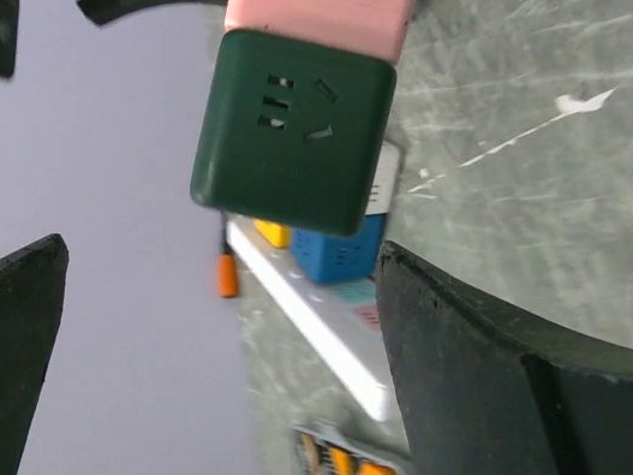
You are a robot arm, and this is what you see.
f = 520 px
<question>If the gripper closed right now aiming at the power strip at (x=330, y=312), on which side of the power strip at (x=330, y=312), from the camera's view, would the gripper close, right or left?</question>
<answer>left</answer>
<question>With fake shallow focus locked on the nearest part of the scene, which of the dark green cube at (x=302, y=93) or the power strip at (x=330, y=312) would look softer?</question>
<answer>the power strip</answer>
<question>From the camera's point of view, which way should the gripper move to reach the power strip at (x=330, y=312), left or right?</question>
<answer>right</answer>
